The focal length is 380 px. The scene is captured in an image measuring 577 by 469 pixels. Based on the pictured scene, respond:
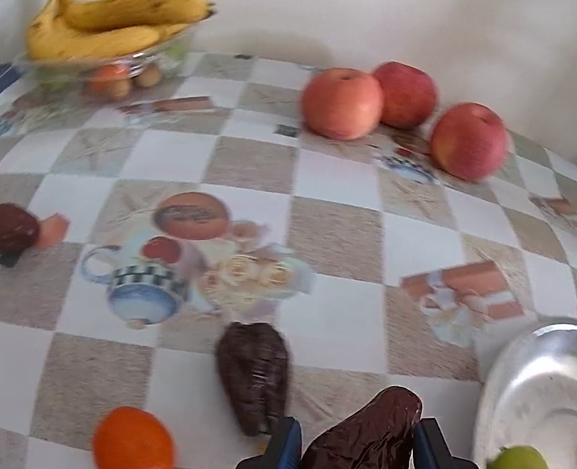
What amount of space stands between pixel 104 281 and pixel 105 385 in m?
0.06

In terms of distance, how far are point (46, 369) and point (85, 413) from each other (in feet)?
0.12

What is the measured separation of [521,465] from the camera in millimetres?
137

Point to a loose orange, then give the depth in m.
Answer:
(134, 451), 0.123 m

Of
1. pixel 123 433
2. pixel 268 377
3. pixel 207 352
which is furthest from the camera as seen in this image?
pixel 207 352

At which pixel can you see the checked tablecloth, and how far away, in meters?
(334, 240), 0.251 meters

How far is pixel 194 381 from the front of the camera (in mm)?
179

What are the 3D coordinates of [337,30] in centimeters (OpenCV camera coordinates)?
(4.6, -25.2, 40.5)

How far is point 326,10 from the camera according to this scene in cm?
38.8

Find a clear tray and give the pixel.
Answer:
(102, 72)

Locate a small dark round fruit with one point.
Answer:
[11, 228]

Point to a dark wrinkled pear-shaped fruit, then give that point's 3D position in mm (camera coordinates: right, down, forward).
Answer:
[359,463], at (19, 64, 90)

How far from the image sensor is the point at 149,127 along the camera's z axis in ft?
1.00

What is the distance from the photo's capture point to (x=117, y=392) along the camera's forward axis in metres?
0.17

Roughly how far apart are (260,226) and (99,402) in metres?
0.15

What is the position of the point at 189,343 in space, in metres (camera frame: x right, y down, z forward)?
(-0.055, 0.056, 0.192)

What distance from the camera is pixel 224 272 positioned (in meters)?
0.22

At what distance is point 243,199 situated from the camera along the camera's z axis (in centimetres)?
26.1

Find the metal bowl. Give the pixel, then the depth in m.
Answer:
(548,387), 0.205 m

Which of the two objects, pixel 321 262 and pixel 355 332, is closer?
pixel 355 332

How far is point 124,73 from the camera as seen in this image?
311mm

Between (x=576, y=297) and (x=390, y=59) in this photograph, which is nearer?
(x=576, y=297)

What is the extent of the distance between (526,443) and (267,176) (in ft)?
0.85
